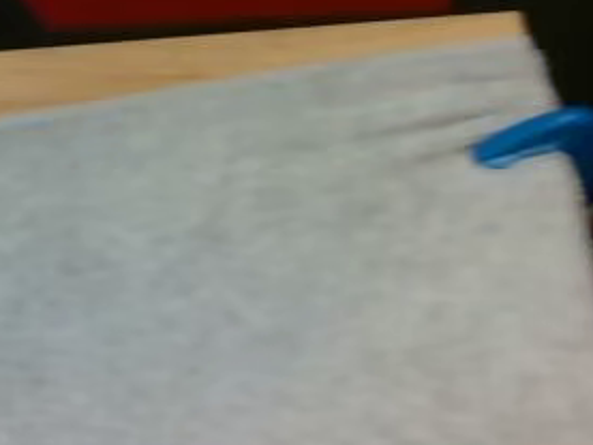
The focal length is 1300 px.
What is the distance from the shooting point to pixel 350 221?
1.763 ft

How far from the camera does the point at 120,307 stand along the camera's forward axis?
0.51 m

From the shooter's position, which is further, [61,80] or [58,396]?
[61,80]

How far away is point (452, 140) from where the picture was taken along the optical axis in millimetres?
561

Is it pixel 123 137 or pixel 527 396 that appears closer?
pixel 527 396

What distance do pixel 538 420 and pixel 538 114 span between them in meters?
0.14

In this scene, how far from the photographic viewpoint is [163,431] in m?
0.48

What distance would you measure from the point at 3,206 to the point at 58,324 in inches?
2.50

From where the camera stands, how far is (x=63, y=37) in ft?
3.39

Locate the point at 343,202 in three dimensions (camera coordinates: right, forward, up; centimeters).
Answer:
(2.0, 54.3, 0.8)

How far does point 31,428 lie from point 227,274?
9.8 cm

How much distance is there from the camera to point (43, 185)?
0.55m

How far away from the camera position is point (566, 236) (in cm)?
53.5

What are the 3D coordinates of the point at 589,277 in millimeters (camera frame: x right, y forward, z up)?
(115, 525, -21)

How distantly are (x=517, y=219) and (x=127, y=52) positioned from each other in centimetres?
19.1

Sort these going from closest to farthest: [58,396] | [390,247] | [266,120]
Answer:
[58,396] → [390,247] → [266,120]

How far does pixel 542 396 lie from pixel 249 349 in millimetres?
110

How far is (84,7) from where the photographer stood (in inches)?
39.47

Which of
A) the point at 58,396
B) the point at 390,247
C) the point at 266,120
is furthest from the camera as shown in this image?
the point at 266,120

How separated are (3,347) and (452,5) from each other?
2.016ft

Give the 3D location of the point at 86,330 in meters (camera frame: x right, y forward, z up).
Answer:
(-0.082, 0.507, -0.042)

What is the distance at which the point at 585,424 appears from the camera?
1.601 ft

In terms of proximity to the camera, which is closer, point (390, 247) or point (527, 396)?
point (527, 396)
